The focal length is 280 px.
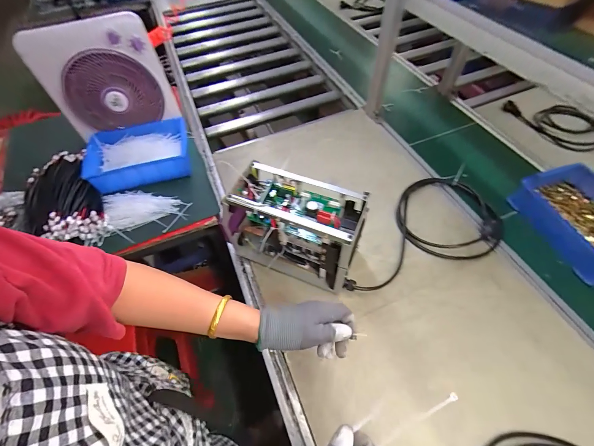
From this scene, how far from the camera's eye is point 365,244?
2.452 feet

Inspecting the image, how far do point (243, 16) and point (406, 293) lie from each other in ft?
6.510

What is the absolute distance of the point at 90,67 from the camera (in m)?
0.786

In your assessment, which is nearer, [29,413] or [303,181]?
[29,413]

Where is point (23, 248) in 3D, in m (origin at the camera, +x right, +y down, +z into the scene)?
(-0.248, 0.024, 0.252)

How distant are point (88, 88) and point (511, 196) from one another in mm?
1287

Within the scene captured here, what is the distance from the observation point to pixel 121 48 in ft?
2.486

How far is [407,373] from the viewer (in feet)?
1.954

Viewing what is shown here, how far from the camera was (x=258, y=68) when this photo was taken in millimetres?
1314

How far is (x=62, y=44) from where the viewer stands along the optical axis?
0.724 metres

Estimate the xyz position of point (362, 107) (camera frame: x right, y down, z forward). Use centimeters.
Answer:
(26.5, -46.6, 111.7)

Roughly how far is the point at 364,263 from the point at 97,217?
726mm

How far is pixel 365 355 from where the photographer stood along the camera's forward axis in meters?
0.615

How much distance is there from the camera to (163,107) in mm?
902

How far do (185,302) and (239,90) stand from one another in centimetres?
127.4

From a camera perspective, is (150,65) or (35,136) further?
(35,136)

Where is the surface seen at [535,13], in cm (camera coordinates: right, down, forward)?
(49.4, -43.3, 57.4)

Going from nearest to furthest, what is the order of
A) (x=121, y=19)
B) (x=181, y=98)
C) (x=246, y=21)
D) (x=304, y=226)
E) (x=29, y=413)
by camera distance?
1. (x=29, y=413)
2. (x=304, y=226)
3. (x=121, y=19)
4. (x=181, y=98)
5. (x=246, y=21)

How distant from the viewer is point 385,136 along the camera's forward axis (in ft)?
3.063

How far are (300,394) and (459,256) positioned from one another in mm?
500

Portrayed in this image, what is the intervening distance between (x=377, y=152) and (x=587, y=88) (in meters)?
0.449

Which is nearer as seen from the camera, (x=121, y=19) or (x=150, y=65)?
(x=121, y=19)

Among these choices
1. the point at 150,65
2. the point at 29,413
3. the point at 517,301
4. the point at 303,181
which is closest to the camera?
the point at 29,413
